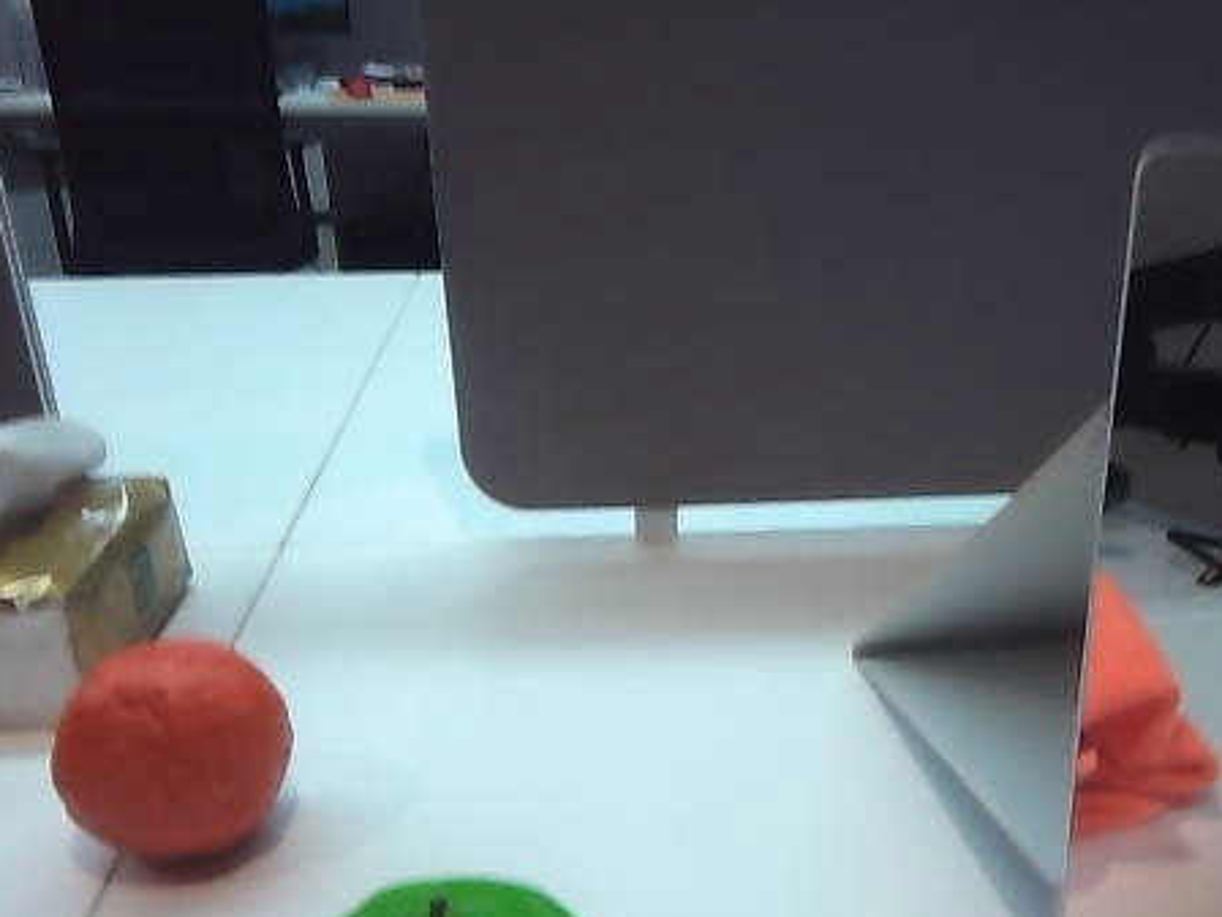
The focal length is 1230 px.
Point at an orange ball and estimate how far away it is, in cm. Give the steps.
Position in the image: (175, 730)
Edges: (123, 847), (224, 645)
Size in the image = √((224 − 123)² + (847 − 645)²) = 226 px
Real size ≈ 7.1 cm
Distance from the camera = focal length × real size / size in the image = 1230 × 7.1 / 226 = 38.6 cm
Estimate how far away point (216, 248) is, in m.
2.786
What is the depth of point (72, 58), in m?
2.526
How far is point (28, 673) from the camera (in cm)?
48.7
